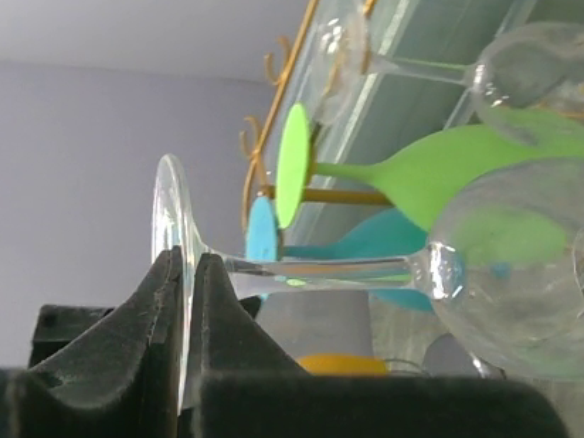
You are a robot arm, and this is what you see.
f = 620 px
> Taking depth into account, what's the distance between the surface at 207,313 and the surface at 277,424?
7 centimeters
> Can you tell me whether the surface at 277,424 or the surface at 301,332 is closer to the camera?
the surface at 277,424
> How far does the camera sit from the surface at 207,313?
10 centimeters
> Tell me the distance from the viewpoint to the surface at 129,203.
95 centimeters
